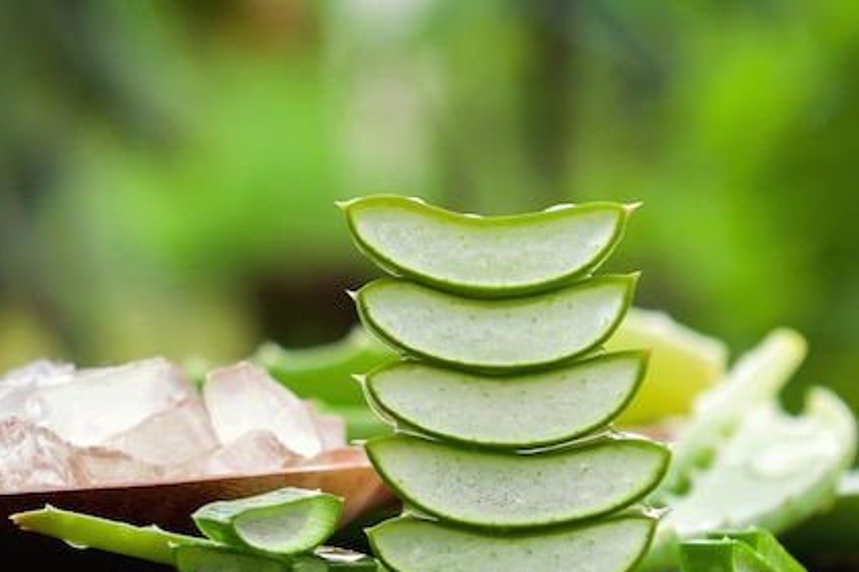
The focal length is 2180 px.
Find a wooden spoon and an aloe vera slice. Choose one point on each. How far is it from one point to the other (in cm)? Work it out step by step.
Wooden spoon: at (62, 564), depth ≈ 43.3 cm
Aloe vera slice: at (518, 479), depth ≈ 40.6 cm
Gap across the image ≈ 8.9 cm
Depth gap = 43.3 − 40.6 = 2.7 cm
Straight-line distance = √(gap across the image² + depth gap²) = √(8.9² + 2.7²) = 9.3 cm
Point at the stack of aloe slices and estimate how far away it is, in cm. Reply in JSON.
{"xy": [505, 399], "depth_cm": 40.3}
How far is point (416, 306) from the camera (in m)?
0.401
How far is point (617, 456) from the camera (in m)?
0.404
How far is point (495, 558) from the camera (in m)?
0.410
